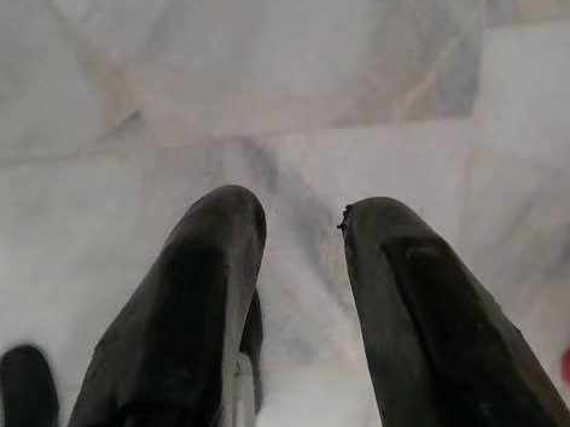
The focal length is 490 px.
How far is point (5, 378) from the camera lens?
1.823ft

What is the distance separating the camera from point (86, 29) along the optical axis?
66.2cm

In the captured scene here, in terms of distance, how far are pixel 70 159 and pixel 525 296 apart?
0.657 m

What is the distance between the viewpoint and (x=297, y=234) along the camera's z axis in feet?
2.200

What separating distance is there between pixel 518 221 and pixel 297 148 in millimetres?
323

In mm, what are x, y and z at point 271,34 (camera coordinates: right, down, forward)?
(-20, -251, 667)

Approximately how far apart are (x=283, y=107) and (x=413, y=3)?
0.240 meters

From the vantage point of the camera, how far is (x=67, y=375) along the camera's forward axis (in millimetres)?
672

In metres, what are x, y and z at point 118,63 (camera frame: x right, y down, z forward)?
(-0.232, -0.209, 0.663)

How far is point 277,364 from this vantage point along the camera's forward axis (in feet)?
2.205

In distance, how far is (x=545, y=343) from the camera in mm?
686

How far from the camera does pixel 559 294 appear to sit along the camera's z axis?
0.686 metres

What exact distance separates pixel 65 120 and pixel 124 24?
15.7 centimetres

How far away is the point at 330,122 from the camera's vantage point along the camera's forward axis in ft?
2.196

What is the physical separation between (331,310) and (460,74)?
37.7cm

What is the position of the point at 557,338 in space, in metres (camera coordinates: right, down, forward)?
(0.378, 0.173, 0.688)

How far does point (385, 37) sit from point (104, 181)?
44.0 cm

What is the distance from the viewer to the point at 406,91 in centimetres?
67.2
